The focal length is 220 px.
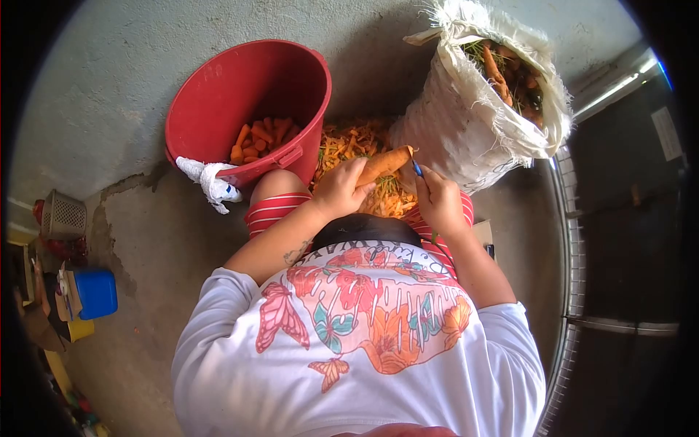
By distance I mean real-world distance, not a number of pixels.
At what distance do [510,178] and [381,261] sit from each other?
3.987 ft

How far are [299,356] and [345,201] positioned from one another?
0.264 m

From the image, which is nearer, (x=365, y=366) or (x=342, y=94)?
(x=365, y=366)

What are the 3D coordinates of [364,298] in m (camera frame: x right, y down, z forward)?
(0.016, 0.092, 0.251)

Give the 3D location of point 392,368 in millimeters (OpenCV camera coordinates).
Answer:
(43, 153, 190)

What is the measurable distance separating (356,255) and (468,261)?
0.195 meters

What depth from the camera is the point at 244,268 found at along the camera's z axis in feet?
1.132

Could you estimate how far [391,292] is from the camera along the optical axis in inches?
10.05

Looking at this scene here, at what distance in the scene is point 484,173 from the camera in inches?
23.83

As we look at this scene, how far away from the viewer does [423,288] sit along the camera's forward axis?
25.6 centimetres

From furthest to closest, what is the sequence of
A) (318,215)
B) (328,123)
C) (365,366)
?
1. (328,123)
2. (318,215)
3. (365,366)

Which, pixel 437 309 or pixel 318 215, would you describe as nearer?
pixel 437 309

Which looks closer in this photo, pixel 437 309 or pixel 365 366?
pixel 365 366

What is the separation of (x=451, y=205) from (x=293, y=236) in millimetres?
270

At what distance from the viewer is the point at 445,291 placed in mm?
252

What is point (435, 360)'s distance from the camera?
186mm

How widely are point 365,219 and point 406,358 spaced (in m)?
0.273

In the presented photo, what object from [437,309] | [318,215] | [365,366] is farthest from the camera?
[318,215]

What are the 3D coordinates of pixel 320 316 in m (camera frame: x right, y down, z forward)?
(-0.034, 0.108, 0.232)

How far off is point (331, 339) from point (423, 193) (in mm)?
267

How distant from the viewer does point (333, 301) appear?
0.245 meters

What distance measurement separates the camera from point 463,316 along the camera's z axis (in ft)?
0.763

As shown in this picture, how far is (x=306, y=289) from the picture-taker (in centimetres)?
25.3
